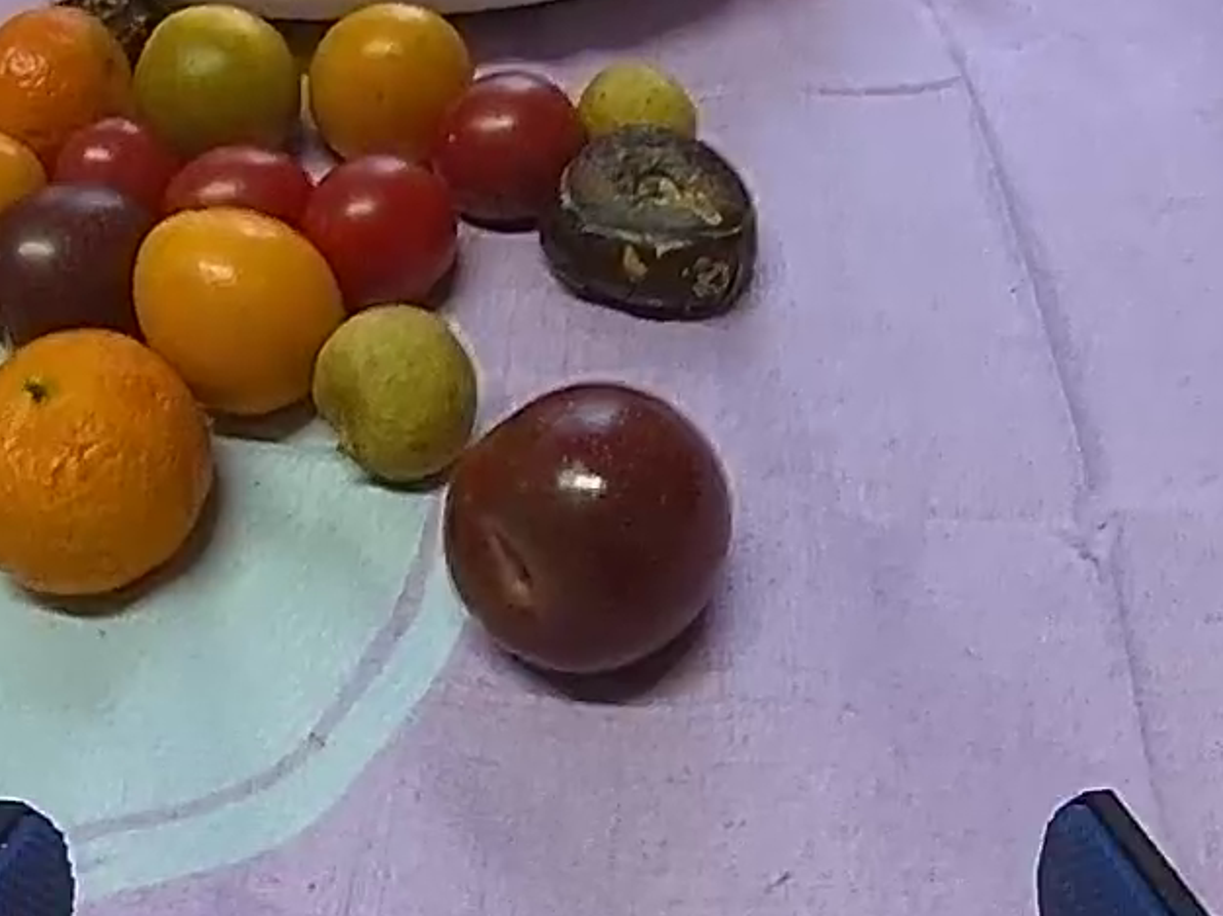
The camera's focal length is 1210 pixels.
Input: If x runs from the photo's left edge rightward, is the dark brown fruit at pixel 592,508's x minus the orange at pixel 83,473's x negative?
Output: no
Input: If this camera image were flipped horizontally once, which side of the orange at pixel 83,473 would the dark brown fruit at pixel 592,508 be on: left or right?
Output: left
